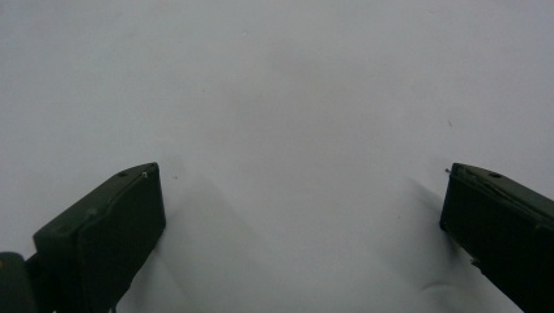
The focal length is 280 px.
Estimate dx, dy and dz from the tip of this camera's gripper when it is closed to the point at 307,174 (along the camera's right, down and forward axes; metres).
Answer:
(0.003, -0.002, -0.009)

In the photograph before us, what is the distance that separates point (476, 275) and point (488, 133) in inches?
2.22

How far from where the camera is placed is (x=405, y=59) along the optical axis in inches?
5.07

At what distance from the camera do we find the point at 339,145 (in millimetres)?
109

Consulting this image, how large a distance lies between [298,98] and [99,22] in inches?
4.26

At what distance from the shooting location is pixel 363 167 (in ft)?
0.344

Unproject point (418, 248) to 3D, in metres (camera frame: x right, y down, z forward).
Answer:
(0.047, 0.030, 0.092)

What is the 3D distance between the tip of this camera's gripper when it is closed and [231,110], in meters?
0.039

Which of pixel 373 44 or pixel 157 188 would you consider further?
pixel 373 44

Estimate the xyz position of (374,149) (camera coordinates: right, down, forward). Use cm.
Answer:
(3.8, -0.3, 10.8)

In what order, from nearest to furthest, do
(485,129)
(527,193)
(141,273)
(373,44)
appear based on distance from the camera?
(527,193) → (141,273) → (485,129) → (373,44)

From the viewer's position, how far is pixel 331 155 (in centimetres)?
10.7

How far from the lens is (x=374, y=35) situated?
0.445 feet

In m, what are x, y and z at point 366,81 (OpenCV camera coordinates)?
(0.039, -0.033, 0.123)

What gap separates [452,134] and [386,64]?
0.138ft

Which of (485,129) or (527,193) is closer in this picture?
(527,193)

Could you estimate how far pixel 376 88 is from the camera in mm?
121

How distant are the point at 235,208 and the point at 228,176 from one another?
1.2cm

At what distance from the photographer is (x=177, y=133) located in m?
0.111

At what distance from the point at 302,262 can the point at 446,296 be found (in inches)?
1.75

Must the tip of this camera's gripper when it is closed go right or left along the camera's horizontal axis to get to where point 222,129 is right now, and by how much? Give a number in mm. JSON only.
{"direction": "left", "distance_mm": 30}

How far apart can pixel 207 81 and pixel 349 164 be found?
70 mm

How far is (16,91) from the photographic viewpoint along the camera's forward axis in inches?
4.77

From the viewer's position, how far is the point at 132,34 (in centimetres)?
13.6

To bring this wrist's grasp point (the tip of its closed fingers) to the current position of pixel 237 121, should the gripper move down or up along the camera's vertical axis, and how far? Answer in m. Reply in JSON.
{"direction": "up", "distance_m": 0.022}

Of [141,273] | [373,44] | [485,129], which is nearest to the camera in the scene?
[141,273]

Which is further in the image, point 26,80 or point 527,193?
point 26,80
